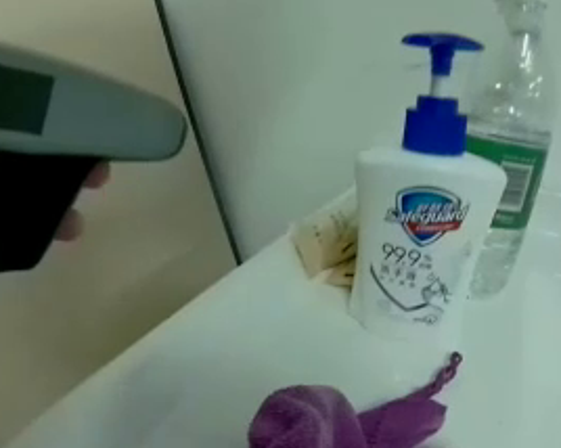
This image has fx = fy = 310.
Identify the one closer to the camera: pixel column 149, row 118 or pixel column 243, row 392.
pixel column 149, row 118

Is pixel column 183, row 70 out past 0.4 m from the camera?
Yep.

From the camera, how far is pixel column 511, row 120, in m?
0.179

